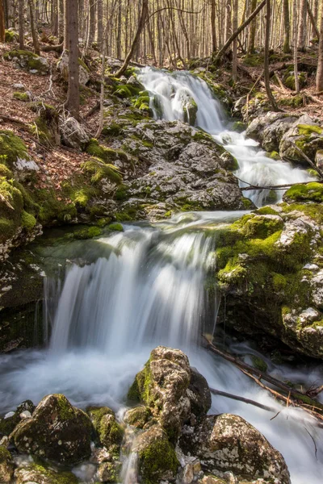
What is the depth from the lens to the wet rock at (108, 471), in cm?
328.7
